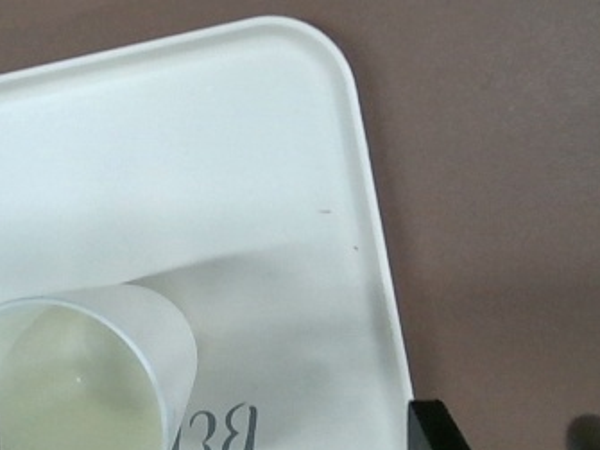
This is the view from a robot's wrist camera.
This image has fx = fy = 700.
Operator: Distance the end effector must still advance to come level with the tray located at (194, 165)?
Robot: 4.9in
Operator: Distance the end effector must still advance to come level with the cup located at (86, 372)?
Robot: 4.7in
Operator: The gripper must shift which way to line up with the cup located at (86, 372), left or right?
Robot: left
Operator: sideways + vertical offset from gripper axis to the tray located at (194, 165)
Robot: left by 0.4in, then up by 1.7in
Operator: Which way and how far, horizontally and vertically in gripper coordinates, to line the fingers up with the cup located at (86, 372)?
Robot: left by 2.2in, then down by 1.6in
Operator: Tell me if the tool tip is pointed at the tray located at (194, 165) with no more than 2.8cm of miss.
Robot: no
